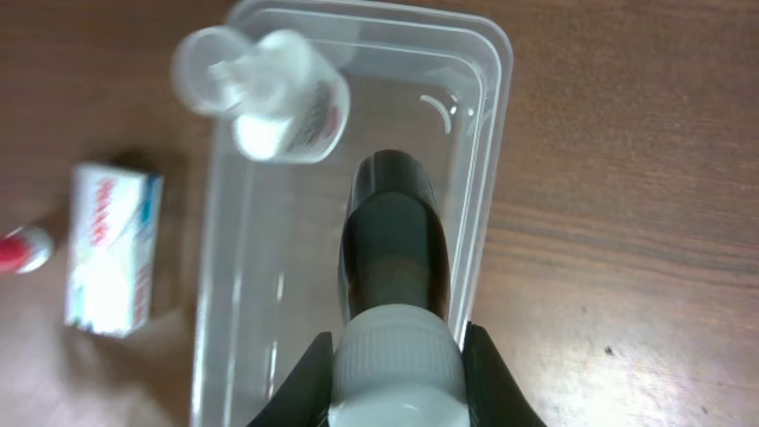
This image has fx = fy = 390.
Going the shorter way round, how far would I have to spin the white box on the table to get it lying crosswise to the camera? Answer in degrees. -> 80°
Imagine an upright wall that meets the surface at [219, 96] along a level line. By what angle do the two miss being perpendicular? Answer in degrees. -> 28°
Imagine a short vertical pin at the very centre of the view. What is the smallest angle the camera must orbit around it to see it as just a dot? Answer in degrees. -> 9°
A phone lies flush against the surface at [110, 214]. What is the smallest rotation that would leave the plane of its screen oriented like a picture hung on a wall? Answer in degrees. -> 89°
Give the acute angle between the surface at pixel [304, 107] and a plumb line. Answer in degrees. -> 2°
